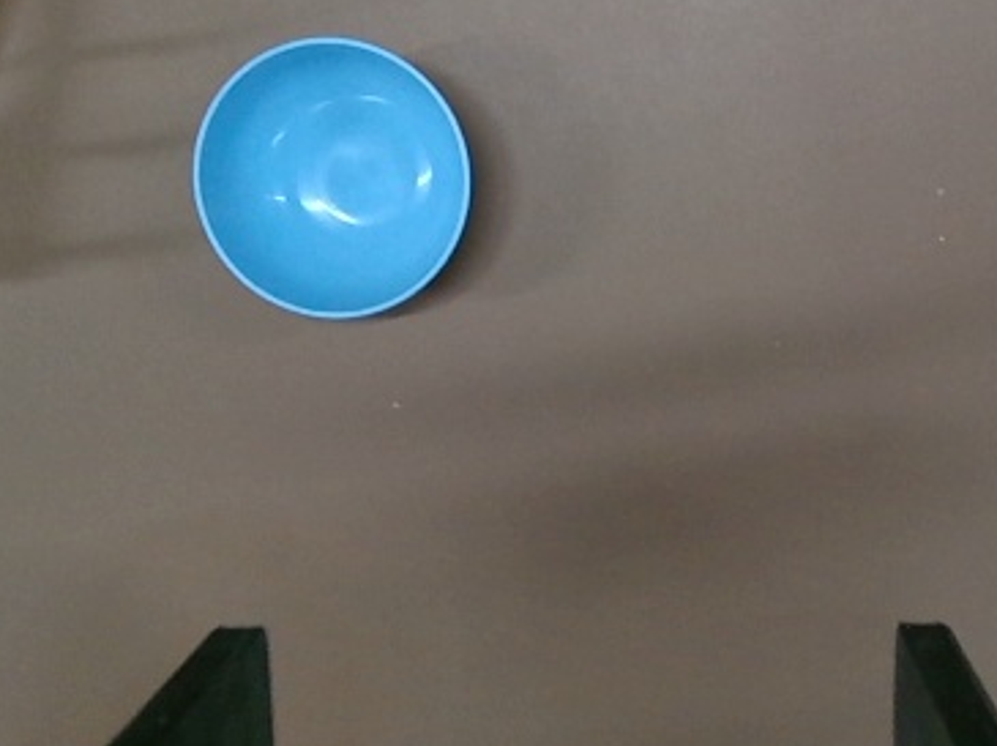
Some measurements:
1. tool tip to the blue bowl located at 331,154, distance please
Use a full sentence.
The blue bowl located at 331,154 sits 428 millimetres from the gripper's fingertips.
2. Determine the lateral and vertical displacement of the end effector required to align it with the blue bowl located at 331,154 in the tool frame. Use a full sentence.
Aligning the claw with the blue bowl located at 331,154 in the end effector's frame takes 157 millimetres to the left and 76 millimetres up.
